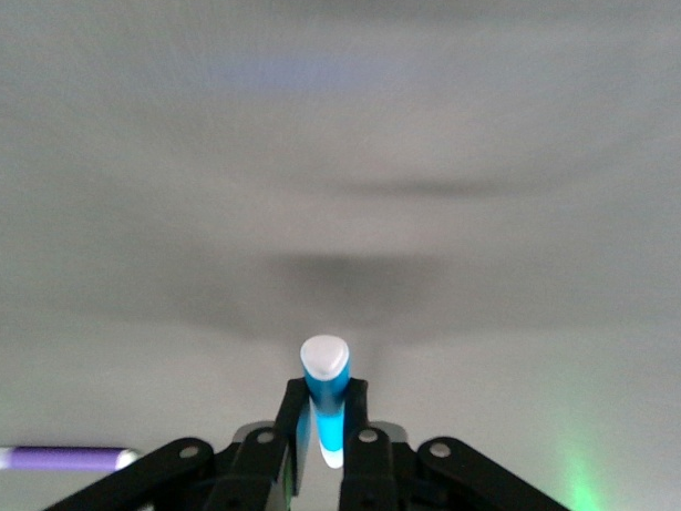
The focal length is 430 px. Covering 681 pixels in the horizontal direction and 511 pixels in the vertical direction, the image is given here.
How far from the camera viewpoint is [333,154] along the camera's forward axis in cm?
11.6

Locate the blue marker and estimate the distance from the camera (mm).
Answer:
(324, 391), 143 mm

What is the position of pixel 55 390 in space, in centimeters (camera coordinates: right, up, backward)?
(-16.1, -7.7, -24.1)

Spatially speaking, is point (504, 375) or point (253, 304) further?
point (504, 375)

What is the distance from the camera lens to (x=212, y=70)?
0.330 ft

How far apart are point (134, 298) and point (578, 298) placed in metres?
0.172

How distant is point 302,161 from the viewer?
0.389 feet

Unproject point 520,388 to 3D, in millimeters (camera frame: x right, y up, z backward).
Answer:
(92, -68, -215)

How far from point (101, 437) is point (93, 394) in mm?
78

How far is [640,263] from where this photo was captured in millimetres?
142

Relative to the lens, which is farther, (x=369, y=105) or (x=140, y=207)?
(x=140, y=207)

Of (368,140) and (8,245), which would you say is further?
(8,245)

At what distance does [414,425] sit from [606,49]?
0.725ft

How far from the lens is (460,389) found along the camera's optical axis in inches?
8.64

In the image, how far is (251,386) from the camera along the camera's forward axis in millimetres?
227

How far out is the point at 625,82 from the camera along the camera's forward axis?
98mm

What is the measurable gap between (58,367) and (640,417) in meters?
0.316

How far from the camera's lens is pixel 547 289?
15.5 cm
